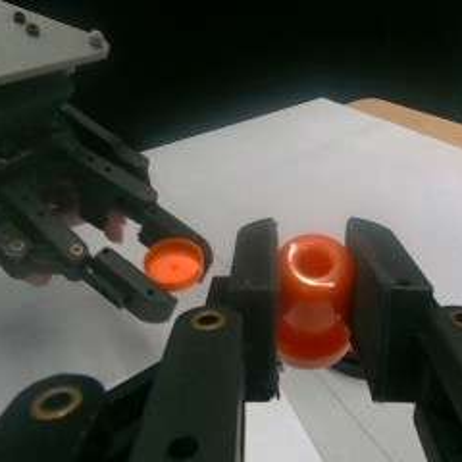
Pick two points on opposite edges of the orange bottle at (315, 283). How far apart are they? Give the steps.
True size ≈ 3.1 cm
Edge pixels: (313, 367), (317, 236)
Size in the image = √((317 - 313)² + (367 - 236)²) = 131 px
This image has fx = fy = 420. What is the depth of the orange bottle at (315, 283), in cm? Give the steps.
Distance = focal length × true size / size in the image = 420 × 3.1 / 131 = 9.9 cm
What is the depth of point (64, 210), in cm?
23.9
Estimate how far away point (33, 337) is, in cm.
28.3
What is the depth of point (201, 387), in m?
0.055
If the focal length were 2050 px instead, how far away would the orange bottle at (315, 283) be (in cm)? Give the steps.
Distance = focal length × true size / size in the image = 2050 × 3.1 / 131 = 48.5 cm
